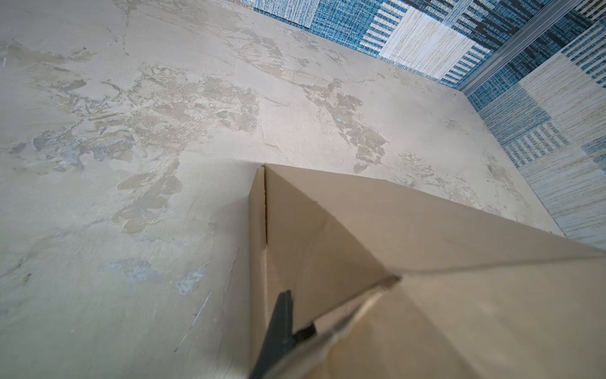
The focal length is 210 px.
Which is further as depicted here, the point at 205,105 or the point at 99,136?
the point at 205,105

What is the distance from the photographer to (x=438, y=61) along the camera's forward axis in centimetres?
62.1

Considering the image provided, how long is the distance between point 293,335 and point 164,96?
0.269 m

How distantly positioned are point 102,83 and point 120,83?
0.050 ft

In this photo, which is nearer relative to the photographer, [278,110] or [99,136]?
[99,136]

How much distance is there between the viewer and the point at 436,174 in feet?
1.267

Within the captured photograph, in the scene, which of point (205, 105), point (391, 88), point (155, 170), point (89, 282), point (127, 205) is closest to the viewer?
point (89, 282)

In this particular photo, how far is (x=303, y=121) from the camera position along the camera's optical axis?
12.41 inches

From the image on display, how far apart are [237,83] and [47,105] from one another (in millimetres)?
195

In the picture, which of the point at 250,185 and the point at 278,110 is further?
the point at 278,110

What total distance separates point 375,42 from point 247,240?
58.5cm

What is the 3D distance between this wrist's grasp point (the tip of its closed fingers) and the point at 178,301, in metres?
0.113

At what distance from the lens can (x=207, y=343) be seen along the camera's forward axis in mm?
156

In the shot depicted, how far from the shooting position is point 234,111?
274mm

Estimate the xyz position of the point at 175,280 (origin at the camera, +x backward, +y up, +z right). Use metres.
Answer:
(-0.167, -0.072, -0.091)

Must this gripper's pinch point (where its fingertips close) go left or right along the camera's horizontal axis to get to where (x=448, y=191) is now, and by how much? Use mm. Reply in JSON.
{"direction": "right", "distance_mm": 280}

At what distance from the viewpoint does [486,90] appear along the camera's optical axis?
0.653 m

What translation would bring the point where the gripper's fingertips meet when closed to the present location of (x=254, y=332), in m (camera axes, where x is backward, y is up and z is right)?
(-0.069, -0.057, -0.027)

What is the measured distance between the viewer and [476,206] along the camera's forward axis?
1.267 ft

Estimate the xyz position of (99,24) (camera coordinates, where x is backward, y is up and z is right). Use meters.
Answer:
(-0.261, 0.183, -0.236)

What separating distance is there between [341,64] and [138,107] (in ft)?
1.265

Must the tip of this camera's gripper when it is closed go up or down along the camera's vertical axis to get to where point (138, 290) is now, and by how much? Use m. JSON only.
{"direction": "down", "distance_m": 0.023}

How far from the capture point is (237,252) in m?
0.194

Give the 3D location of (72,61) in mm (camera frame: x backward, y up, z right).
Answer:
(-224, 121, -231)

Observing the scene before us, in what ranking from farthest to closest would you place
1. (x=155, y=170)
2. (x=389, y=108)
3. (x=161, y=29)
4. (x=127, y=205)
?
(x=389, y=108) > (x=161, y=29) > (x=155, y=170) > (x=127, y=205)

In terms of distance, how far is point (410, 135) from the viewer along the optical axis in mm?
419

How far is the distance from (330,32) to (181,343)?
1.981 ft
